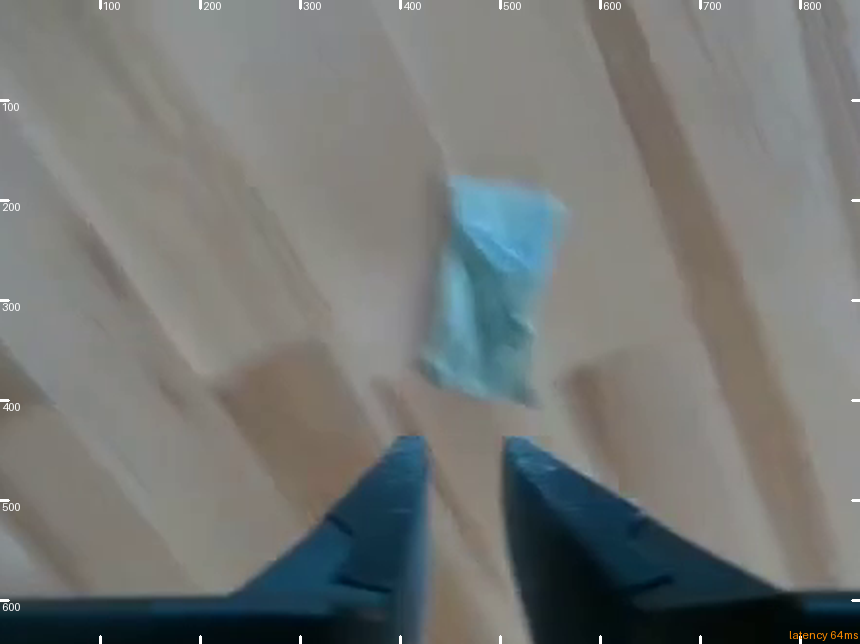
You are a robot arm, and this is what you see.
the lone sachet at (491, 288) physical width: 2.9cm
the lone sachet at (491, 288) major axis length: 6.1cm
